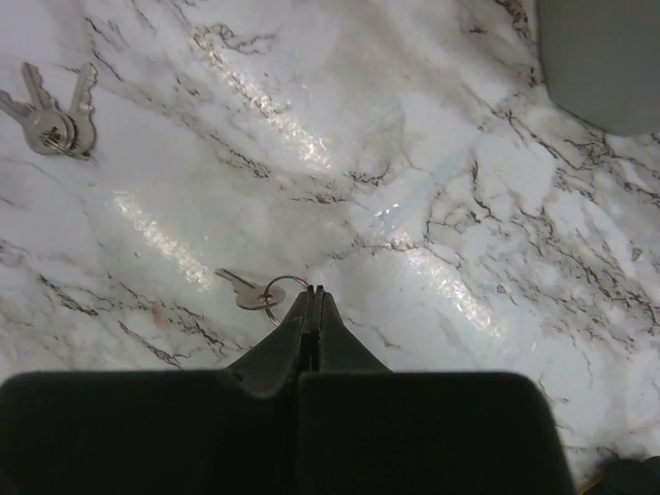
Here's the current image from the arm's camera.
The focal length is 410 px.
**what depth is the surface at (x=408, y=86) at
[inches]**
7

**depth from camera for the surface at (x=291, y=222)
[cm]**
19

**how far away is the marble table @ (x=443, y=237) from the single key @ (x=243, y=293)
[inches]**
4

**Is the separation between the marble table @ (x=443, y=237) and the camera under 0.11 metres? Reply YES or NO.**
NO

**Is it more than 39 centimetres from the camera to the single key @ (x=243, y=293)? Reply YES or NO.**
NO

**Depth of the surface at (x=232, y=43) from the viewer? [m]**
0.18

